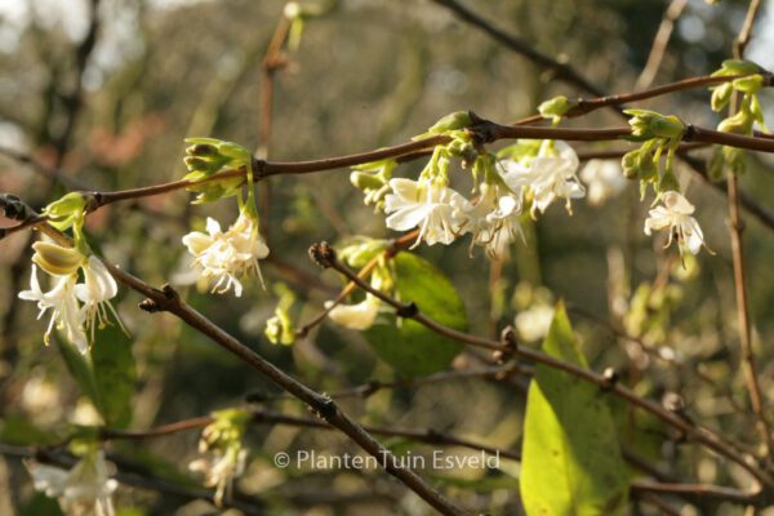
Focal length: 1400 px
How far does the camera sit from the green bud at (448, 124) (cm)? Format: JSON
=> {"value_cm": 30.0}
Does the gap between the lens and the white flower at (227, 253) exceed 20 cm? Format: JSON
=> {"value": true}
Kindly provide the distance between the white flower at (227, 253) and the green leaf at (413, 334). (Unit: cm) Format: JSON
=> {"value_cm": 9.1}
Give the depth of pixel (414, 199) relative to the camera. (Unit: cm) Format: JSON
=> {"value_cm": 32.9}
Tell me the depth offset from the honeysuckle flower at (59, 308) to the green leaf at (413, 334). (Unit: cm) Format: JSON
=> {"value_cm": 8.3}
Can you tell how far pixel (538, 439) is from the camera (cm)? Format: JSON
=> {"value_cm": 36.7}
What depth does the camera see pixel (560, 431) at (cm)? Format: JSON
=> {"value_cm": 36.9}
